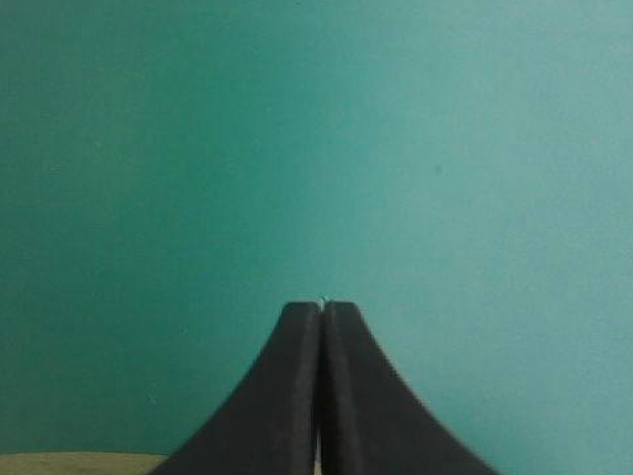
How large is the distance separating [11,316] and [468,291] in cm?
24.6

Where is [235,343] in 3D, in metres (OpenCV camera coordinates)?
(-0.041, 0.053, 0.336)

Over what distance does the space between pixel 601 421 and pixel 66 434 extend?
0.252 meters

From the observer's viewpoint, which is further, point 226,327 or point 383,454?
point 226,327

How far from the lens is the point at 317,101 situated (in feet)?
1.220

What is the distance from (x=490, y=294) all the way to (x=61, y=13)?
0.329 meters

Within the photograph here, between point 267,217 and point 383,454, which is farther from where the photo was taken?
point 267,217

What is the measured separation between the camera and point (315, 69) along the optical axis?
14.95 inches

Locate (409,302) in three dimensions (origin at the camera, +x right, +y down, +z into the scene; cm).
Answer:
(4.5, 3.1, 32.3)

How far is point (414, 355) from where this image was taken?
1.033ft

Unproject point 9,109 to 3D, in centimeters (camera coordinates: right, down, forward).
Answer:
(-19.5, -8.2, 41.2)

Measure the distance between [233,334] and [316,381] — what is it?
24.4cm

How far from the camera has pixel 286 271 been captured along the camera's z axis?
34.2 cm

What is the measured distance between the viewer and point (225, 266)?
0.351m

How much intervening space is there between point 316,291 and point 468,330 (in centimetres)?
7.6

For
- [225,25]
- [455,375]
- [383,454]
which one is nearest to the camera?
[383,454]

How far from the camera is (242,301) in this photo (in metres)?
0.342

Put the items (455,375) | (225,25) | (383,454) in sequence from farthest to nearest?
(225,25) > (455,375) > (383,454)

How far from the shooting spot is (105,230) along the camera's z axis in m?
0.372

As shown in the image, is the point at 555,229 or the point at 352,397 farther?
the point at 555,229

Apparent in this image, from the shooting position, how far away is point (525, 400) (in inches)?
11.76

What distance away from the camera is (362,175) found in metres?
0.350

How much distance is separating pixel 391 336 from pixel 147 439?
0.129 metres
